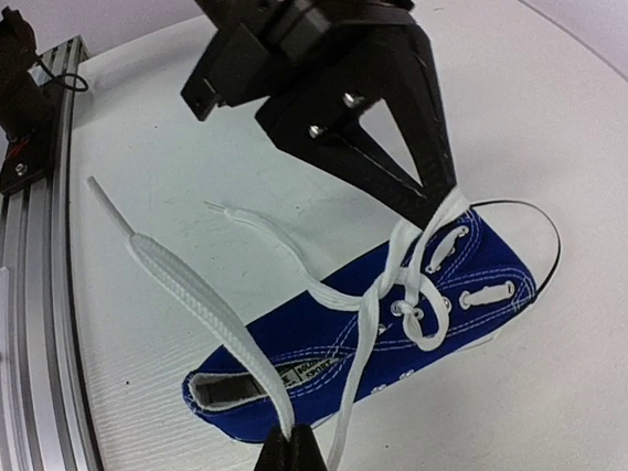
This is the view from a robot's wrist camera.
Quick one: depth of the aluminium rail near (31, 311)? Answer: 0.24 m
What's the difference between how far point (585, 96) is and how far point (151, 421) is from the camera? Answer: 0.15 m
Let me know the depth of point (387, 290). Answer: 0.20 m
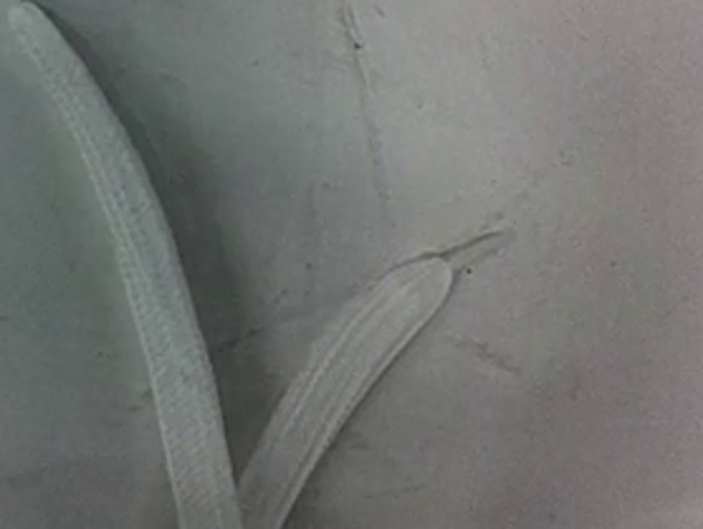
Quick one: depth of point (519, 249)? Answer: 0.16 m
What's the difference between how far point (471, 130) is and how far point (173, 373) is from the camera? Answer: 0.03 m
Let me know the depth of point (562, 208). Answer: 0.17 m
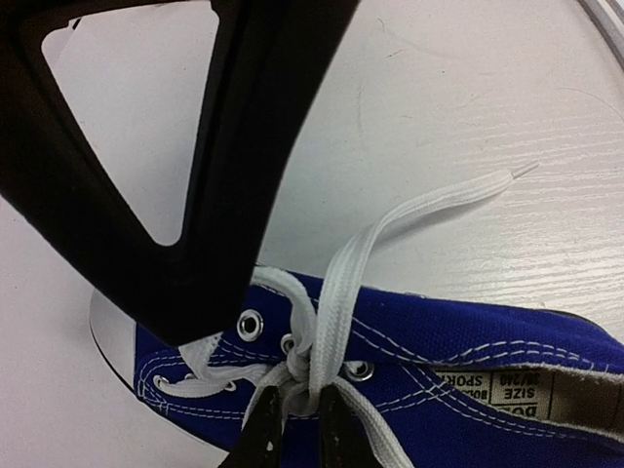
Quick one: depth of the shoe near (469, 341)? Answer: 0.07 m
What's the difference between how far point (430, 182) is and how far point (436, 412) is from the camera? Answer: 0.06 m
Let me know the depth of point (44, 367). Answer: 0.22 m
